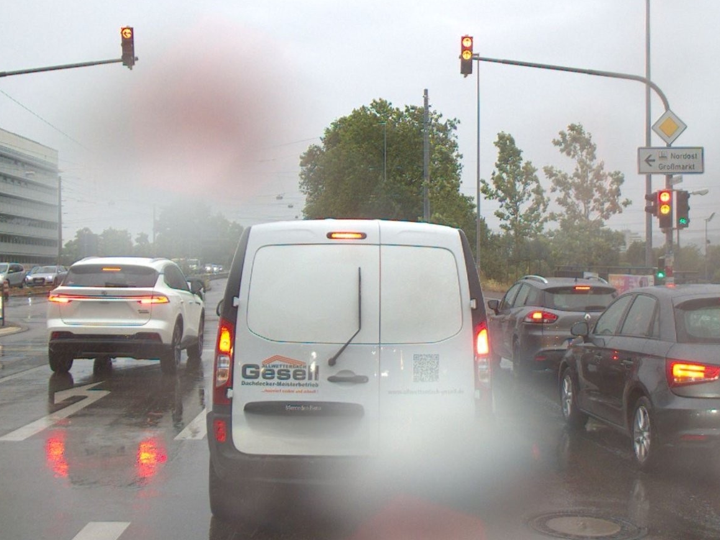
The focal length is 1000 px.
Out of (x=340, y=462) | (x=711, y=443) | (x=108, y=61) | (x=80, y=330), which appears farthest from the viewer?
(x=108, y=61)

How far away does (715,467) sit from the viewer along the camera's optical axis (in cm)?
716

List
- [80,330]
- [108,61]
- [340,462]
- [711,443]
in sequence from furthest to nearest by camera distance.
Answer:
1. [108,61]
2. [80,330]
3. [711,443]
4. [340,462]

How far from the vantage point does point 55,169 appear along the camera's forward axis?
45.8 feet

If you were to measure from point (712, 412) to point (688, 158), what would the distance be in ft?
55.7

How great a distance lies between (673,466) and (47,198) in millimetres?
9672

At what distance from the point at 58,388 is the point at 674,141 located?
15242 millimetres

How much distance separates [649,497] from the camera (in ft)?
25.1

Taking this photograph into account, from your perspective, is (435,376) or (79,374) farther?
(79,374)

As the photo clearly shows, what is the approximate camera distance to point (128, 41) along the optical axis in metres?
22.7

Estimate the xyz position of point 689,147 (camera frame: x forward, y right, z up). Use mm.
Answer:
(23046, 7612, 2693)

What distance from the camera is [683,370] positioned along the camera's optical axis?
7.37 m

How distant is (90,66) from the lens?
902 inches

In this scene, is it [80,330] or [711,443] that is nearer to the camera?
[711,443]

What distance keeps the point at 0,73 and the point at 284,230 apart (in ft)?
63.2

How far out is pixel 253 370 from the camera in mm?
5743

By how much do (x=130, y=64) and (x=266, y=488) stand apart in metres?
18.7

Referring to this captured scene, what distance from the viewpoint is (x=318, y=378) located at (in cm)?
574

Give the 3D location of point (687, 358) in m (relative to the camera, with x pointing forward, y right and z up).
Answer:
(7.49, 2.46, -0.64)

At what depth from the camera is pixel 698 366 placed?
7307 mm

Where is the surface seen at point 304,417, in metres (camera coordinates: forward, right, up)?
(5.70, -0.32, -0.80)

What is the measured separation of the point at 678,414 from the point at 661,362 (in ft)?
1.24

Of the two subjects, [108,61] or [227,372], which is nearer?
[227,372]
